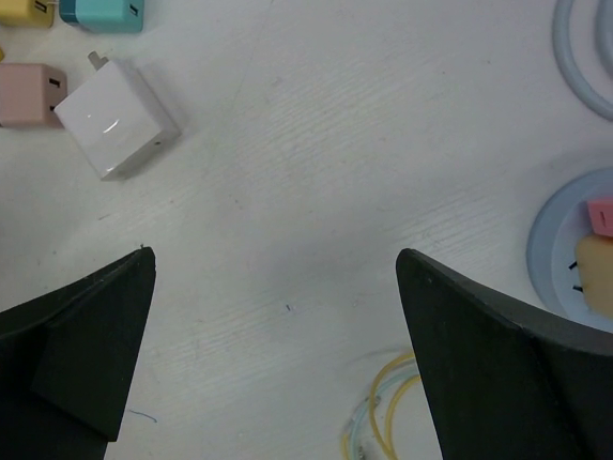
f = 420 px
Operator: Robot, is the white charger cube at [119, 118] under 4 inches from your finger tips? (Y/N)
Robot: N.
